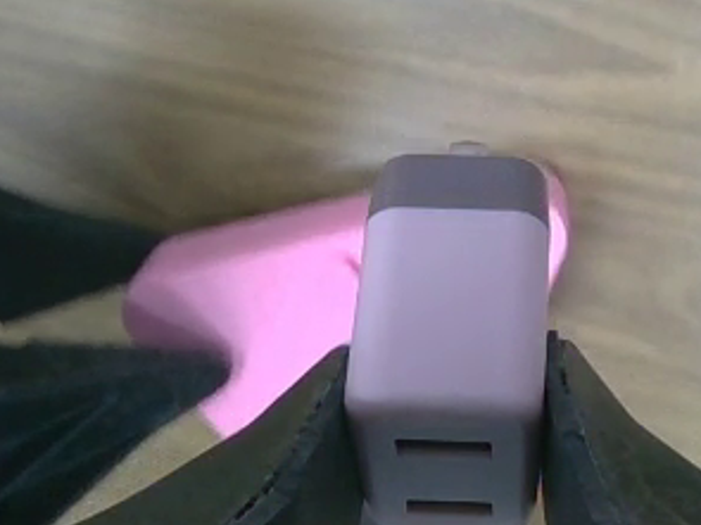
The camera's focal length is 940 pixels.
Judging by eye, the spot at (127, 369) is 25.9 centimetres from the camera.
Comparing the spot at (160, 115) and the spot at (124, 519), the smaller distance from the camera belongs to the spot at (124, 519).
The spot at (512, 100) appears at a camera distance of 27.9 centimetres.
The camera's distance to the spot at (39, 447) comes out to 25.4 centimetres.
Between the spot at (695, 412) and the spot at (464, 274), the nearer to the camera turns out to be the spot at (464, 274).
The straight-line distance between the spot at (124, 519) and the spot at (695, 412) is 24.7 centimetres.
